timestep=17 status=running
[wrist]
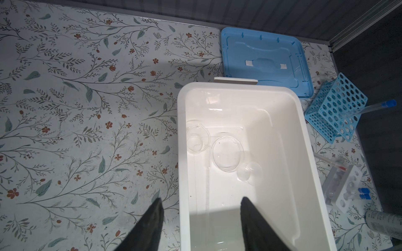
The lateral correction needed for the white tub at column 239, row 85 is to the right.
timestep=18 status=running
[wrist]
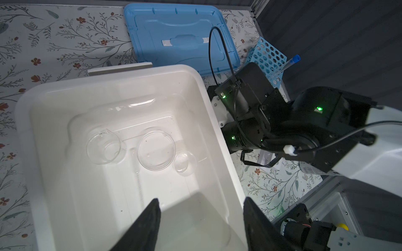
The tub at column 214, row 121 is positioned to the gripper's right.
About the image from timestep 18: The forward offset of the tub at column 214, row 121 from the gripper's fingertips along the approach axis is 15.0 cm.
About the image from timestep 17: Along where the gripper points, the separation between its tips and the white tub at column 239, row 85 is 19.3 cm.
